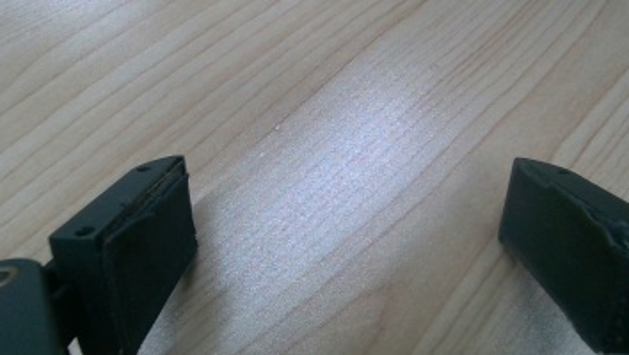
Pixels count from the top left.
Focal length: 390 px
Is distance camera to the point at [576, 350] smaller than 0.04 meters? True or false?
False
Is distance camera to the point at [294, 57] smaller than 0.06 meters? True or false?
False
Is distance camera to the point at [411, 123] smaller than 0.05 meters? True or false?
False
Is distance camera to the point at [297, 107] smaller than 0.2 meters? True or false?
True
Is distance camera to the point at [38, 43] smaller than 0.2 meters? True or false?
True
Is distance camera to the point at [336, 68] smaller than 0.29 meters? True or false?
True
